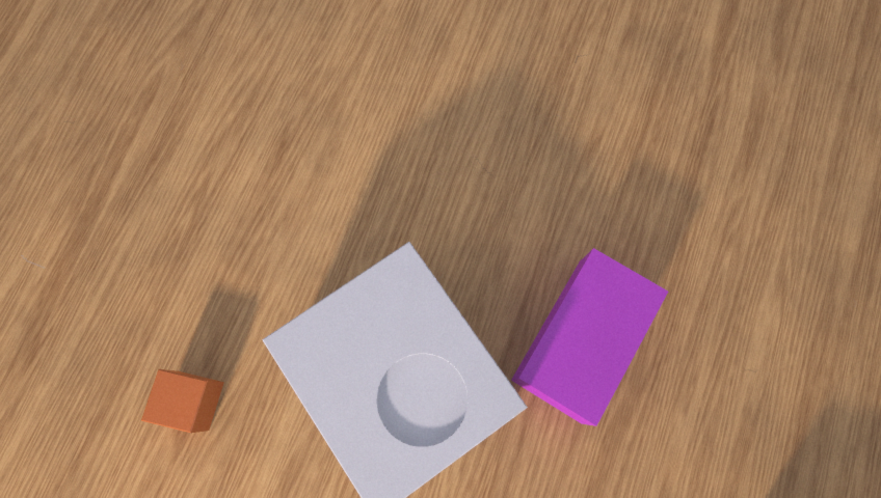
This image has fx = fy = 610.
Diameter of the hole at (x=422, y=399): 38 millimeters
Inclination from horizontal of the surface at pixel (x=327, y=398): 0°
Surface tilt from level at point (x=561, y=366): 0°
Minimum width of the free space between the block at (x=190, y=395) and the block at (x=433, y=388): 38 millimeters
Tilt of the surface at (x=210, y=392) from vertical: 0°
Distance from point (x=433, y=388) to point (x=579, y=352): 75 millimeters
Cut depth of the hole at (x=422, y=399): 4 millimeters
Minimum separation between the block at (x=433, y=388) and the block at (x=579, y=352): 8 millimeters
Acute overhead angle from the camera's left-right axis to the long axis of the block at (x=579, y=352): 58°
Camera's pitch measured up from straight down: 14°
